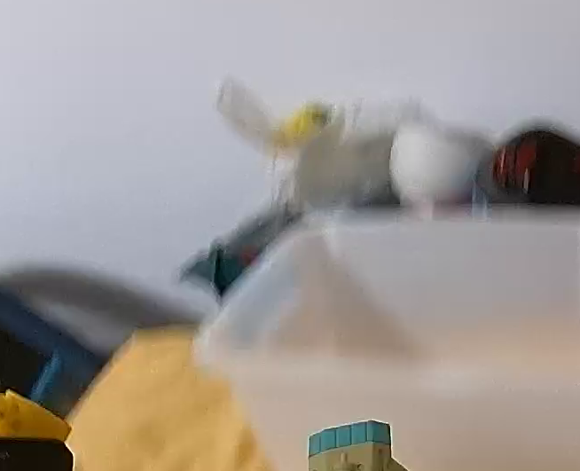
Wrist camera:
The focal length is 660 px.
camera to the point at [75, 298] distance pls 1145 millimetres
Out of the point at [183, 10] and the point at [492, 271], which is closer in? the point at [492, 271]
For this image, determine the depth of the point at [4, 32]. 964 millimetres
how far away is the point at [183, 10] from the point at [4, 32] 343 millimetres
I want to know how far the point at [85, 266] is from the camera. 1100 millimetres
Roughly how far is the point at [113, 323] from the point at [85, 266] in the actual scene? 114 millimetres
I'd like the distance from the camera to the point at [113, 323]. 1133 millimetres
